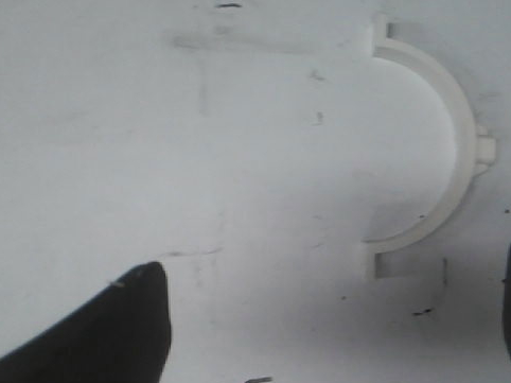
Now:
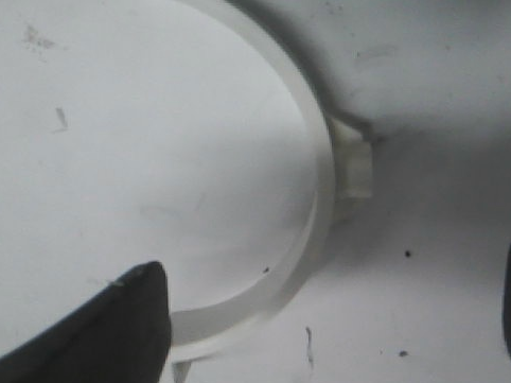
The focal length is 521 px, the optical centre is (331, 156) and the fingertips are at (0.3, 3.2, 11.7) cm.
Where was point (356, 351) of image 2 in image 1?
[474, 277]
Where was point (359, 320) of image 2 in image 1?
[477, 255]
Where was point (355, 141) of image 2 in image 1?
[485, 135]
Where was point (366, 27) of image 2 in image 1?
[484, 81]
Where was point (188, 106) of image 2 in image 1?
[389, 117]
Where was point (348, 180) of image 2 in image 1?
[481, 155]
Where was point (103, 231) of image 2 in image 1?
[329, 185]
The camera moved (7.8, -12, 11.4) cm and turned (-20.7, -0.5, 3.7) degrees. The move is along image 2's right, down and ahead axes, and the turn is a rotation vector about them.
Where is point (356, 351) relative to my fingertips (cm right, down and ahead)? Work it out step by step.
In image 1: (474, 277)
Lens distortion: small
Without the rotation = (474, 277) rotated by (20.7, 0.5, -3.7) degrees = (478, 77)
Shift in y = 77 - 351 = -274 px
Pixels from centre = 77 - 156 = -79 px
Depth = (focal length · move down - pixels from centre · move ahead) / shift = (521 · (-12) - (-79) · 11.4) / (-274) = (-6252 - (-900.6)) / (-274) = -5351.4 / (-274) = 19.5 cm
Right of the camera = (x - centre x) · depth / focal length = (356 - 331) · 19.5 / 521 = 0.9 cm
Down from the camera = (y - centre y) · depth / focal length = (351 - 156) · 19.5 / 521 = 7.3 cm
From the fingertips = (right, down, depth) - fingertips = (0.9, 7.3, 19.5) - (0.3, 3.2, 11.7) = (0.6, 4.1, 7.8) cm
Would closing now pinch that exact spot? no
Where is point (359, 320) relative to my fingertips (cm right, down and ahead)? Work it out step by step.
In image 1: (477, 255)
Lens distortion: small
Without the rotation = (477, 255) rotated by (20.7, 0.5, -3.7) degrees = (482, 55)
Shift in y = 55 - 320 = -265 px
Pixels from centre = 55 - 156 = -101 px
Depth = (focal length · move down - pixels from centre · move ahead) / shift = (521 · (-12) - (-101) · 11.4) / (-265) = (-6252 - (-1151.4)) / (-265) = -5100.6 / (-265) = 19.2 cm
Right of the camera = (x - centre x) · depth / focal length = (359 - 331) · 19.2 / 521 = 1.0 cm
Down from the camera = (y - centre y) · depth / focal length = (320 - 156) · 19.2 / 521 = 6.0 cm
From the fingertips = (right, down, depth) - fingertips = (1.0, 6.0, 19.2) - (0.3, 3.2, 11.7) = (0.7, 2.8, 7.5) cm
Would closing now pinch that exact spot? no
